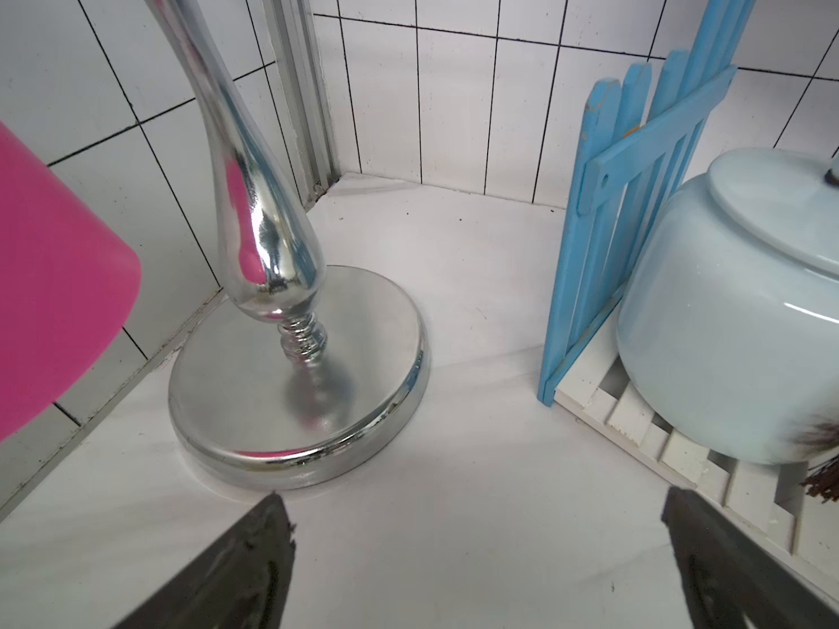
- how much further does the gripper need to advance to be level with the chrome stand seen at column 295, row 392
Measure in millimetres.
- ~101 mm
- The chrome stand right of the gripper?
- no
